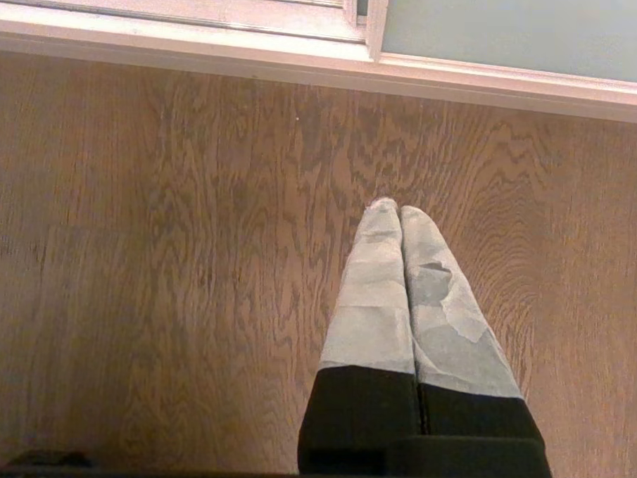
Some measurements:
What's the distance to the spot at pixel <352, 134> from the camera position, in centimetres?
Roughly 61.0cm.
What's the distance to the sliding wardrobe door at <570, 36> from the camera position, in centimetres?
Roughly 45.5cm.
What's the distance to the spot at pixel <540, 124> from the camera position, in centimetres?
Roughly 60.0cm.
What's the distance to the spot at pixel <10, 260> from the camera position, in centimetres?
Roughly 62.1cm.
What's the distance to the spot at pixel <419, 165> from the camera position, in centimetres?
Roughly 60.4cm.
What's the distance to the spot at pixel <179, 357> from the camera position, in centimetres?
Roughly 60.5cm.
